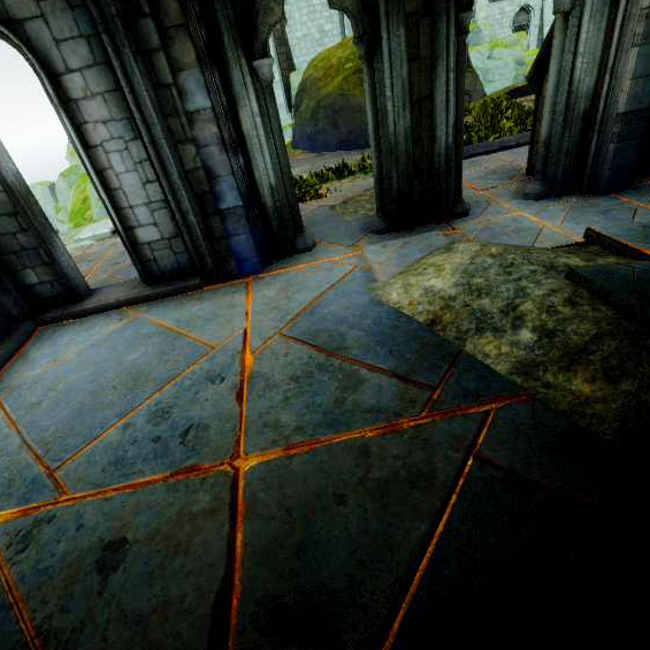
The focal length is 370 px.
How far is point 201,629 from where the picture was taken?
1.71m

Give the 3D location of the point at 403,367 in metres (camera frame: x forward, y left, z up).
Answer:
(2.88, -0.60, -0.33)

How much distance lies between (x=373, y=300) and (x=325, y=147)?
36.8 ft

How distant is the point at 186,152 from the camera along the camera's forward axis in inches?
150

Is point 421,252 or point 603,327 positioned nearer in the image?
point 603,327

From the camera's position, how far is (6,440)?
9.79 feet

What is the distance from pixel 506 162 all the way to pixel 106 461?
7419 mm

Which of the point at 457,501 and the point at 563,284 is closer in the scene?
the point at 457,501

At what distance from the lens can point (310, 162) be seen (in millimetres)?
12087

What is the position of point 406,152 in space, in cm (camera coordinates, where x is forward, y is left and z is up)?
(441, -98, 208)

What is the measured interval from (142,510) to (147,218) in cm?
325

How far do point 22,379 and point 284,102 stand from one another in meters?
20.5

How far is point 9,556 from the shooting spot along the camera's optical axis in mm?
2157

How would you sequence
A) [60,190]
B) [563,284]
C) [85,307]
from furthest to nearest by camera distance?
[60,190], [85,307], [563,284]

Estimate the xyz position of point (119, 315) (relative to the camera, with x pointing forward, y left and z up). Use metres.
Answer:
(4.46, 2.54, 0.12)

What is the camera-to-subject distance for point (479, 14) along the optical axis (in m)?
25.3

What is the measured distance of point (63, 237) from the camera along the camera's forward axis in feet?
29.7

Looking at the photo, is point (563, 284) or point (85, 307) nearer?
point (563, 284)

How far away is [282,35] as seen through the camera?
21949 millimetres

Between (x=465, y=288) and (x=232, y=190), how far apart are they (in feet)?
8.95

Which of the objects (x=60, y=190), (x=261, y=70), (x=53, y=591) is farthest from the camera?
(x=60, y=190)

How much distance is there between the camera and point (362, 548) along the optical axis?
1880mm

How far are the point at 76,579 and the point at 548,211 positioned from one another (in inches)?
227
